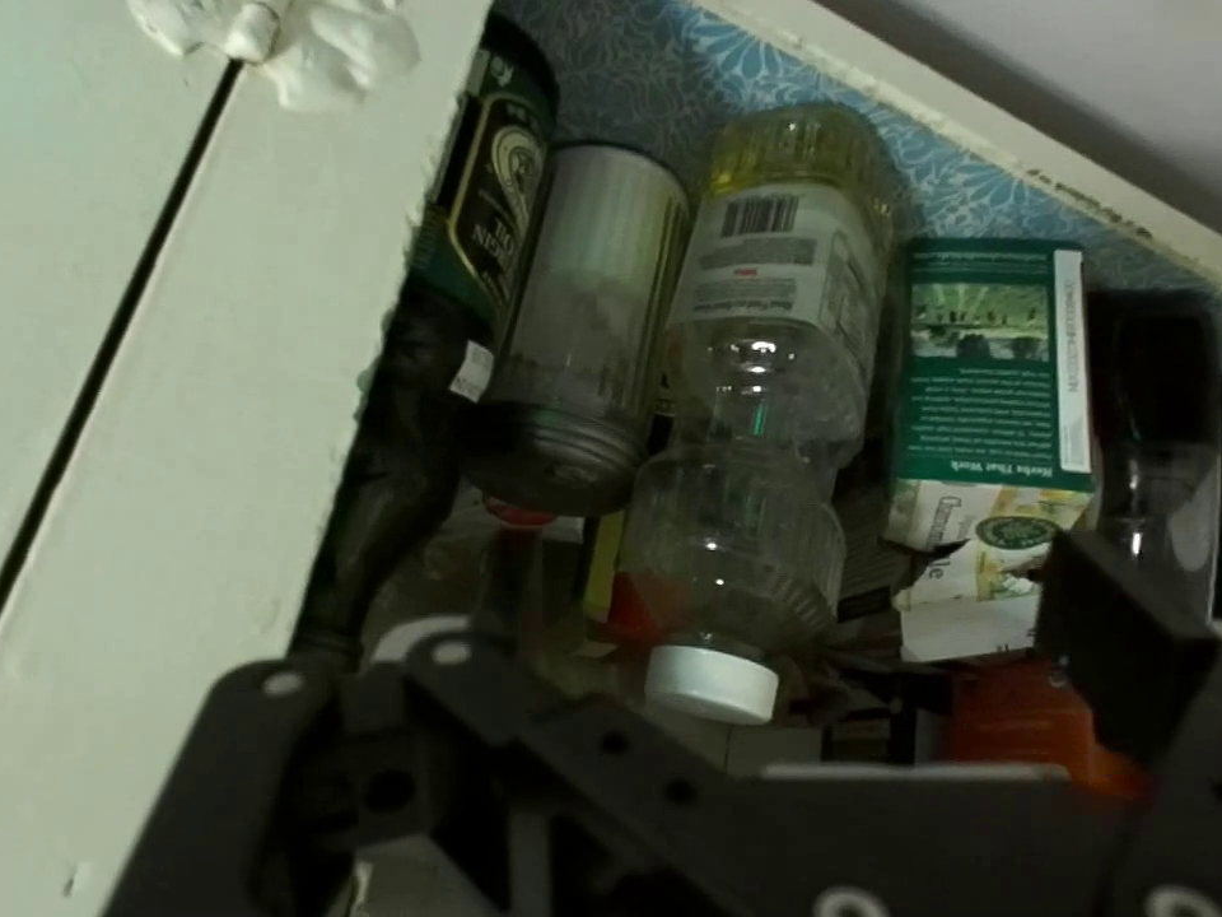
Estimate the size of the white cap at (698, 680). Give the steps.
Physical span ≈ 3.9 cm
Edges: (648, 668), (774, 699)
Span in pixels = sqrt((774 - 648)^2 + (699 - 668)^2) = 130 px
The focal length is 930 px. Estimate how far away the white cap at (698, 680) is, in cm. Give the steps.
Distance = focal length * physical span / span in pixels = 930 * 3.9 / 130 = 27.9 cm
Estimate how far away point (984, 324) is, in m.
0.369
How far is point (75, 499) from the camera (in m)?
0.166
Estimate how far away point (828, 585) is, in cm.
29.8
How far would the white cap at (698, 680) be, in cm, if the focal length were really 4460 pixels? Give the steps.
Distance = focal length * physical span / span in pixels = 4460 * 3.9 / 130 = 133.8 cm
